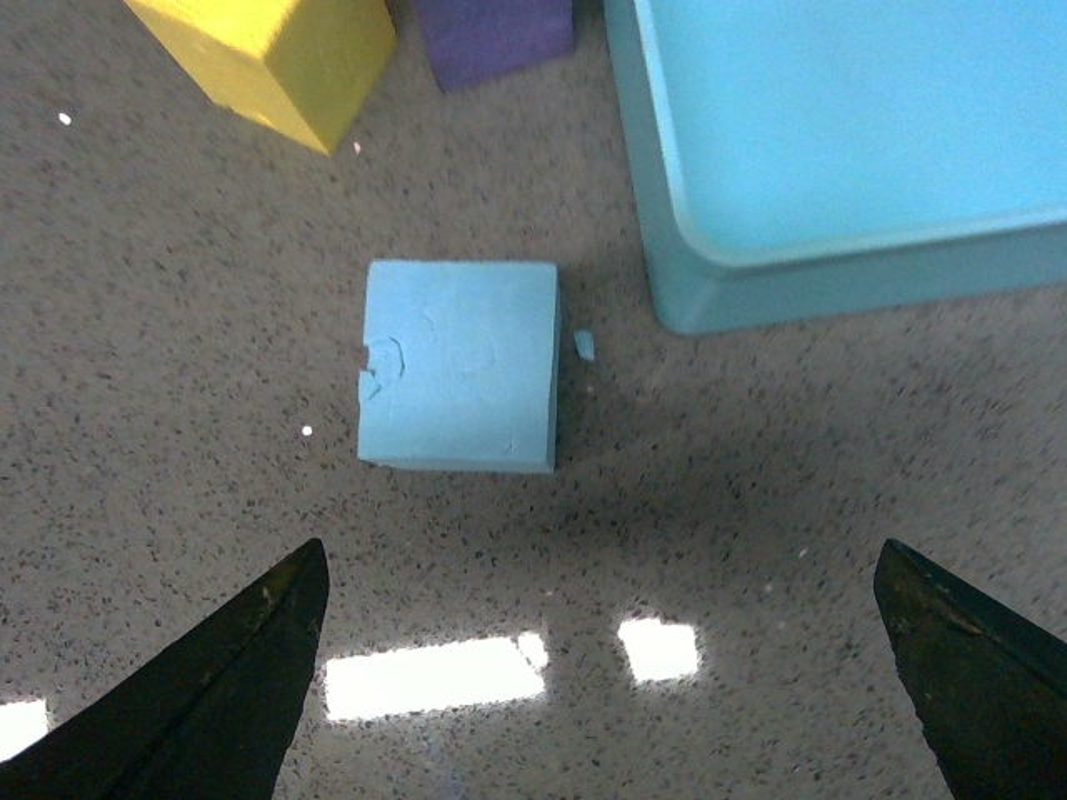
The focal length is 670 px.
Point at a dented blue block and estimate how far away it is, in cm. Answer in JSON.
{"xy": [460, 334], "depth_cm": 20.2}
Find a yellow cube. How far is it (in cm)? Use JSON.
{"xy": [294, 65], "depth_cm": 22.8}
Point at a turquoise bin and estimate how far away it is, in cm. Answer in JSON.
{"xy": [839, 157], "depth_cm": 26.1}
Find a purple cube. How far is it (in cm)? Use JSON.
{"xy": [479, 40], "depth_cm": 25.1}
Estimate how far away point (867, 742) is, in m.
0.23
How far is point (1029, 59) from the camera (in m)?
0.26
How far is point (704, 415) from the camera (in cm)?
24.9
